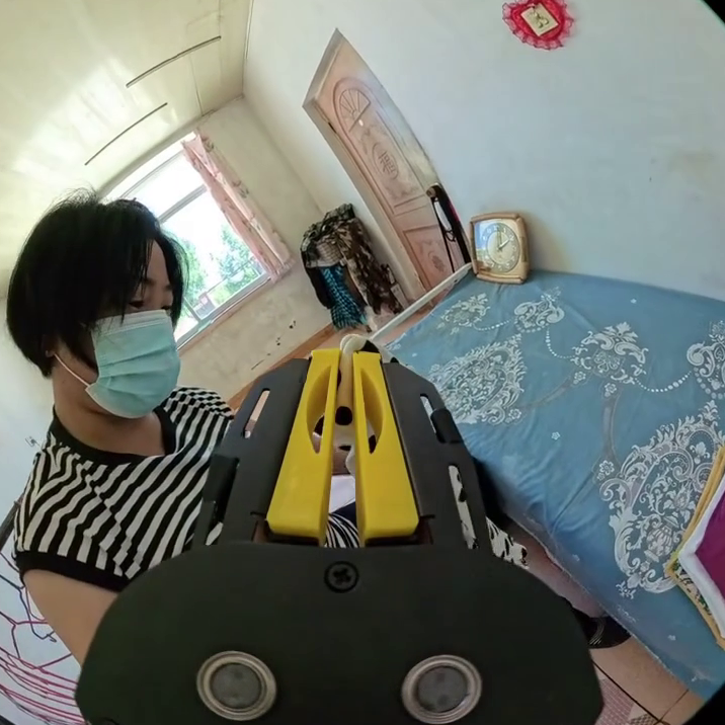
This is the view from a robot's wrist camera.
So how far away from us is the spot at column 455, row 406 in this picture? about 102.4 cm
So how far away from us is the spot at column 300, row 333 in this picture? about 371.7 cm
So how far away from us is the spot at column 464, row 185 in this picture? about 141.0 cm
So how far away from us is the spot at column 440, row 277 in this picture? about 248.2 cm
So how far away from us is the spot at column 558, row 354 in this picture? about 90.4 cm
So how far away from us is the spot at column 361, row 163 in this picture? about 219.7 cm
